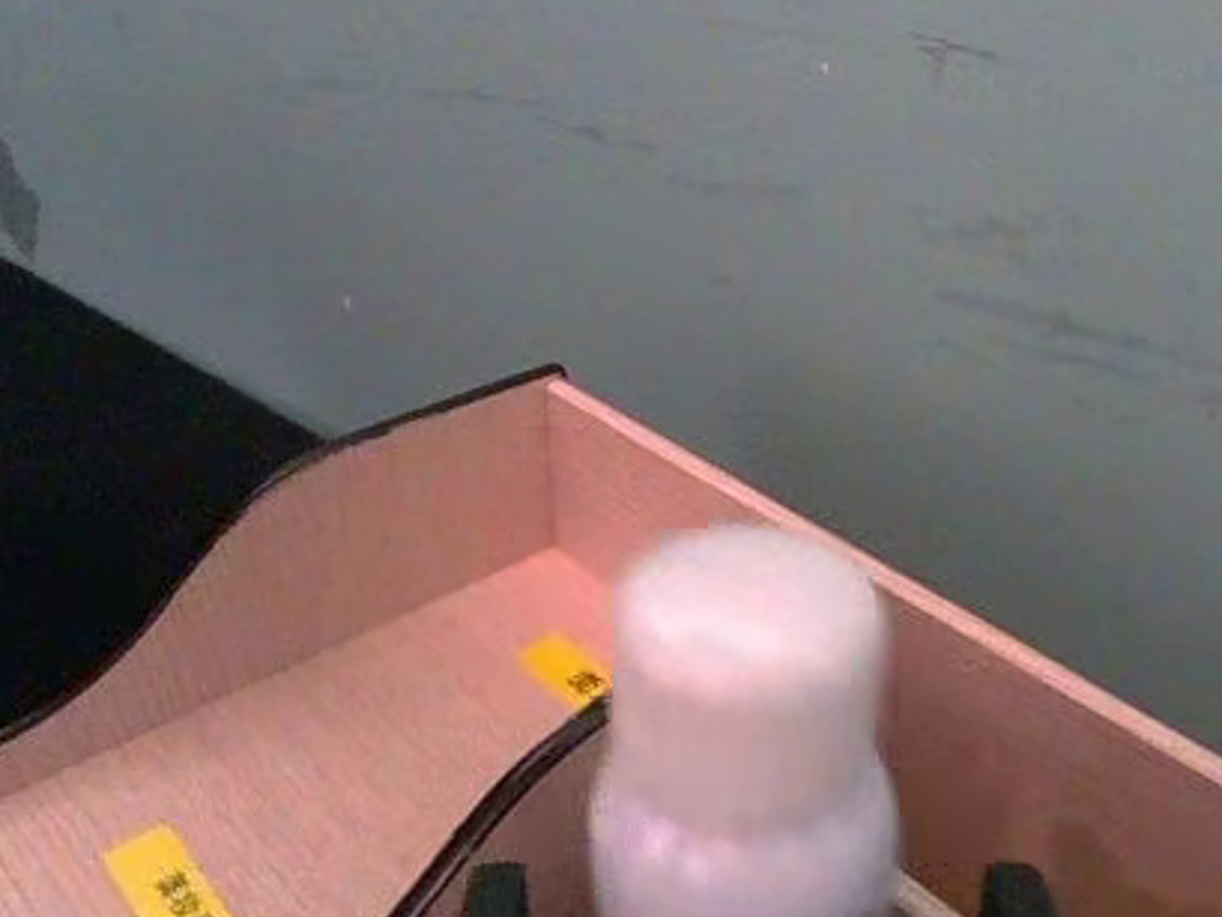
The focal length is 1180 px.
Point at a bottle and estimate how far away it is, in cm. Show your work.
Position in the image: (745, 834)
Edges: (593, 838), (897, 827)
Span in the image = sqrt((897 - 593)^2 + (838 - 827)^2) = 304 px
Real span: about 4.1 cm
Depth = focal length * real span / span in the image = 1180 * 4.1 / 304 = 15.9 cm
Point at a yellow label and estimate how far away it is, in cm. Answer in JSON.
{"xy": [159, 879], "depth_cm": 24.3}
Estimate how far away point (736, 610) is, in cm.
14.1
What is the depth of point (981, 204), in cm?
29.0
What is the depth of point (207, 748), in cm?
27.4
